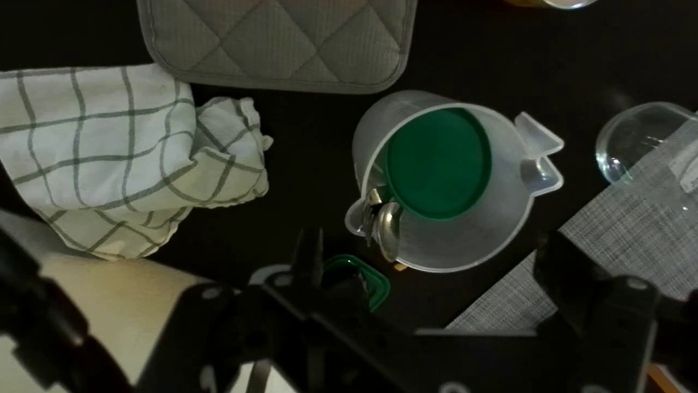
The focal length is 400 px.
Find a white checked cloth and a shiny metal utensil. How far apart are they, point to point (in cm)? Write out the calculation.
White checked cloth: pixel (120, 156), depth ≈ 30.1 cm
Shiny metal utensil: pixel (386, 224), depth ≈ 28.8 cm
Offset in the image plane ≈ 20.5 cm
Depth offset = 30.1 - 28.8 = 1.3 cm
Total distance = √(offset in the image plane² + depth offset²) = √(20.5² + 1.3²) = 20.5 cm
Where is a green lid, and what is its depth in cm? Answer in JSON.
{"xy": [437, 152], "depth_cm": 29.6}
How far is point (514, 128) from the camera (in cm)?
26.8
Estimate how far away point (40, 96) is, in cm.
30.5
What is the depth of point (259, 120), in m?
0.357
